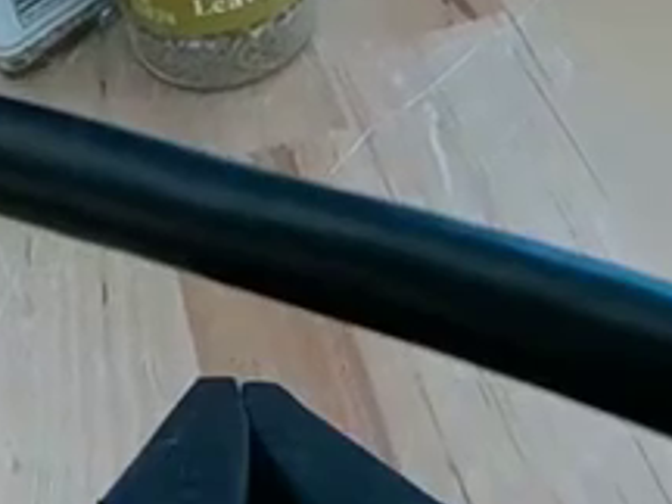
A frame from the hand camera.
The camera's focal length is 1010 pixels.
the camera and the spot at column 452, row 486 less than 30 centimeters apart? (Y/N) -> Y
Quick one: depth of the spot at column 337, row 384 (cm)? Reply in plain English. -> The camera is 18.5 centimeters from the spot at column 337, row 384.
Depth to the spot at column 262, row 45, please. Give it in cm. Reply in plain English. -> The camera is 21.9 centimeters from the spot at column 262, row 45.
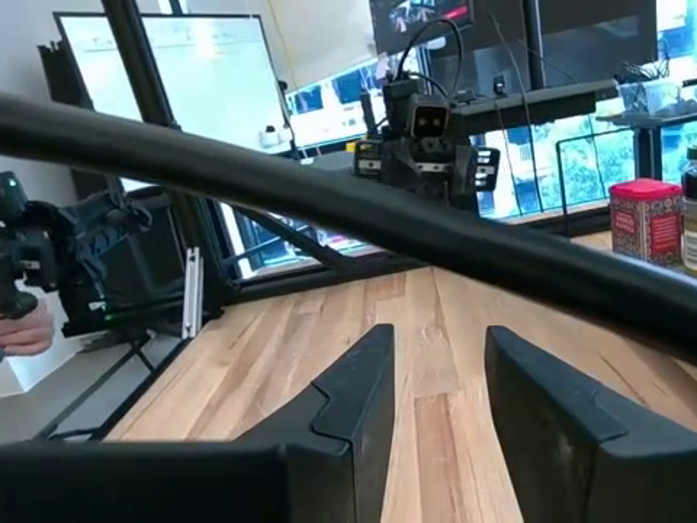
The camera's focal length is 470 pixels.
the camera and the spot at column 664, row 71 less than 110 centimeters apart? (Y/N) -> N
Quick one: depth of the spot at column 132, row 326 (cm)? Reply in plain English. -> The camera is 84.0 centimeters from the spot at column 132, row 326.
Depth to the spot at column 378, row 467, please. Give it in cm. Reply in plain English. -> The camera is 7.9 centimeters from the spot at column 378, row 467.
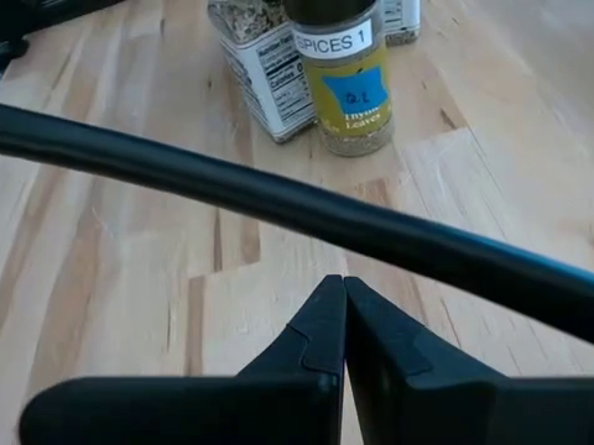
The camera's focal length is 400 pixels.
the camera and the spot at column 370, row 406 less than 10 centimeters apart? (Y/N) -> Y
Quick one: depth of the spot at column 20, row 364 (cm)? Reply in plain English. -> The camera is 21.4 centimeters from the spot at column 20, row 364.
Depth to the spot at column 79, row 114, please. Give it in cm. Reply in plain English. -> The camera is 34.4 centimeters from the spot at column 79, row 114.
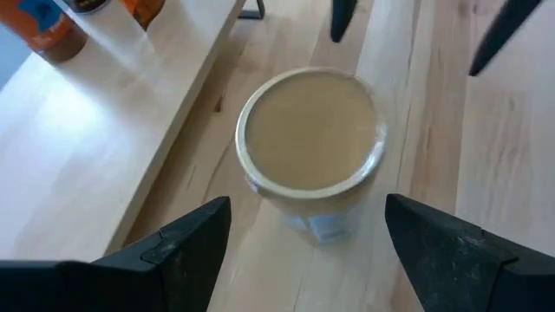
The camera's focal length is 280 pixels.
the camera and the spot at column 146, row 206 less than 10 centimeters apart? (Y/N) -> N
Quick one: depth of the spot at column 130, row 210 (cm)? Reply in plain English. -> The camera is 19.0 centimeters from the spot at column 130, row 210.
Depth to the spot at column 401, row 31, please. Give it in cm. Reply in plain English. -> The camera is 26.3 centimeters from the spot at column 401, row 31.
